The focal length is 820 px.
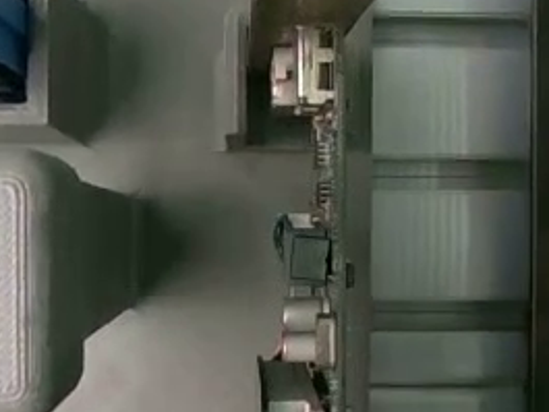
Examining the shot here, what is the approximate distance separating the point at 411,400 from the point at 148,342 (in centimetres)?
7.5

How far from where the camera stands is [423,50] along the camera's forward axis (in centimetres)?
22.9

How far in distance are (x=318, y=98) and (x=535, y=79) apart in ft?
0.286

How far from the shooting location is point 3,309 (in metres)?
0.081

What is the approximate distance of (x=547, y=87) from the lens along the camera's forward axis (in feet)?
0.702

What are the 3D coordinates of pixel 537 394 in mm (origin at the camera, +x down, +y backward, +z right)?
(50, -214, 69)

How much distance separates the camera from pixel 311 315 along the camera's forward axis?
159 mm

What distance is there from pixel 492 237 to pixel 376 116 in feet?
0.153

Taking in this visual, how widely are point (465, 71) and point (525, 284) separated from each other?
0.202ft

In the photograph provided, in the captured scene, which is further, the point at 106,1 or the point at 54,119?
the point at 106,1

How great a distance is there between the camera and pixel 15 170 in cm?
8.3

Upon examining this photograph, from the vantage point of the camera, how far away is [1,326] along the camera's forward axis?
0.267ft

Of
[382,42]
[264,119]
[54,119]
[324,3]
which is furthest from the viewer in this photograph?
[382,42]

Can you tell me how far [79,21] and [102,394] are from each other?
9.9 cm

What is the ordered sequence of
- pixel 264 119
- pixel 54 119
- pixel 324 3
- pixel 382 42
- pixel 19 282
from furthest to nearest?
1. pixel 382 42
2. pixel 264 119
3. pixel 54 119
4. pixel 324 3
5. pixel 19 282

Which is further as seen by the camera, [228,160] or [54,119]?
[228,160]

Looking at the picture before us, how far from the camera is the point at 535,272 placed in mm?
214

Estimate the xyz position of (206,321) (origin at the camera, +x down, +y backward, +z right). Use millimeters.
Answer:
(32, -223, -19)

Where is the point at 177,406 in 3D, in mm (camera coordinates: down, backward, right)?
(55, -222, -27)

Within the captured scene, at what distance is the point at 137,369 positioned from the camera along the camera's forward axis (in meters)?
0.222

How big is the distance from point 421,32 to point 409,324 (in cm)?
8.1

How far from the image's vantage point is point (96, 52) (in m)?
0.220

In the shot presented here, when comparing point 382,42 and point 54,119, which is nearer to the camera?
point 54,119
